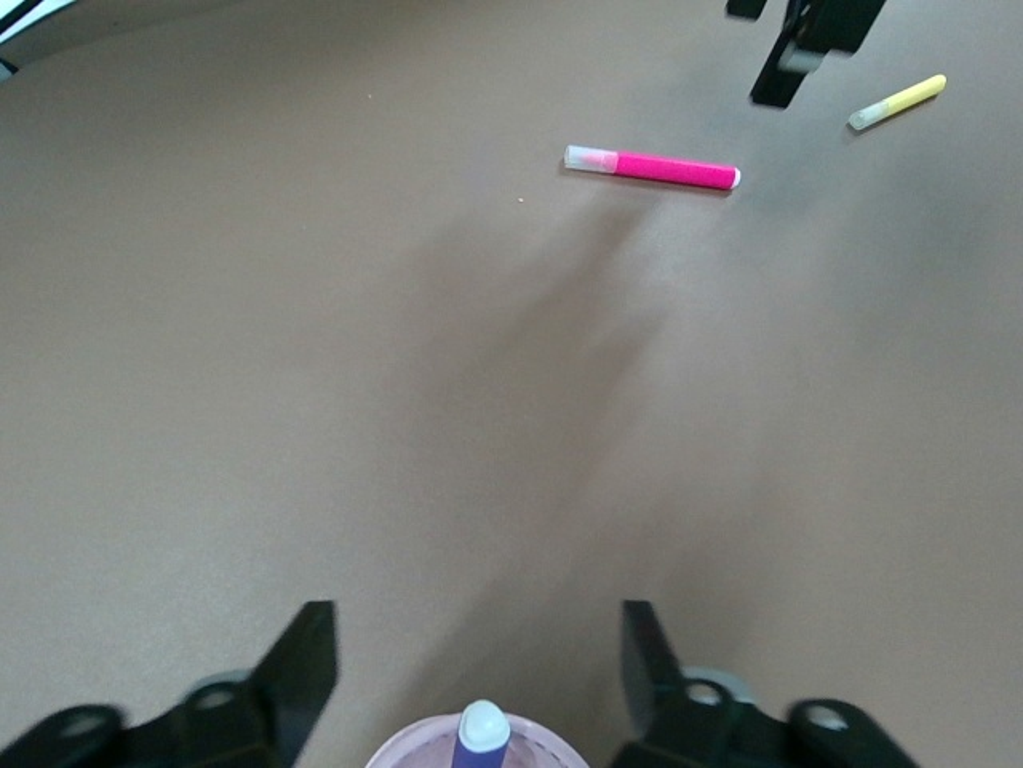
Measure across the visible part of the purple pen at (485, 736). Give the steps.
Actual size ≈ 1.6 cm
Edges: (457, 731), (507, 741)
Apparent size = √((507 - 457)² + (741 - 731)²) = 51 px
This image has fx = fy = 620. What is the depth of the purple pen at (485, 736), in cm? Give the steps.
Depth = focal length · actual size / apparent size = 620 · 1.6 / 51 = 19.5 cm
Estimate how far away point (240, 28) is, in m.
0.425
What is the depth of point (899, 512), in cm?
36.4
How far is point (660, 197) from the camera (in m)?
0.436
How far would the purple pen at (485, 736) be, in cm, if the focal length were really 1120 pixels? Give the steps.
Depth = focal length · actual size / apparent size = 1120 · 1.6 / 51 = 35.1 cm
